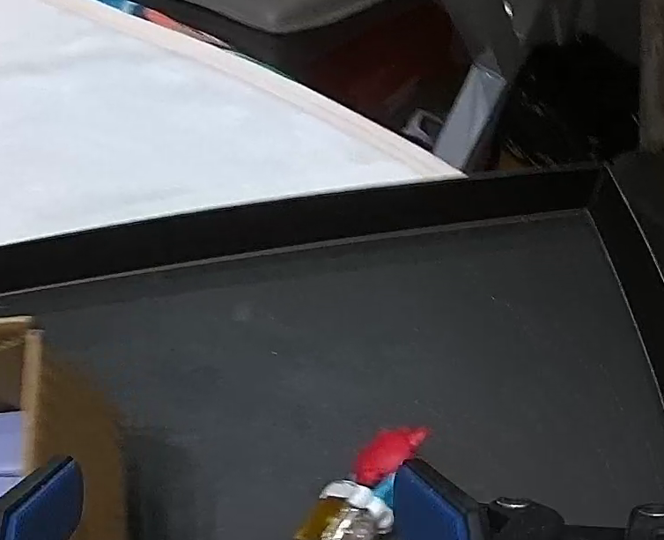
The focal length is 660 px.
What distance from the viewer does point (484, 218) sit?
31.6cm

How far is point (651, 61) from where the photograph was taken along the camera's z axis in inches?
20.73

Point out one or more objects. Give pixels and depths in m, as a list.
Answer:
- tray (482,346): 0.279 m
- box (77,434): 0.189 m

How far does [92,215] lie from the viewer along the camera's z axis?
13.15 inches

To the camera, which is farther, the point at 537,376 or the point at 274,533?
the point at 537,376

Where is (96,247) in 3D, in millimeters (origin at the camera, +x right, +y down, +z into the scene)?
(-108, -11, 290)

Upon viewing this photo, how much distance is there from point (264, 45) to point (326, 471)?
0.348 metres

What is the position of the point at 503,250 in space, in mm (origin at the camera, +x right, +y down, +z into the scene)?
(82, -10, 308)

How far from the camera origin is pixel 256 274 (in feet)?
0.992

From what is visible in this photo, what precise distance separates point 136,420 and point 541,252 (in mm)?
202

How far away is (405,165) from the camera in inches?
13.42

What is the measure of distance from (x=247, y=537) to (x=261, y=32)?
0.378m

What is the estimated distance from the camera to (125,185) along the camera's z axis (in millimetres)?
346

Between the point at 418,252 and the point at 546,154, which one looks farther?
the point at 546,154

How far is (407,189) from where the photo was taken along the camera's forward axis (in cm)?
29.5

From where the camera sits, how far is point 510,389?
0.267 m

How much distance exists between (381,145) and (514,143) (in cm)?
38.1

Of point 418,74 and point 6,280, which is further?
point 418,74
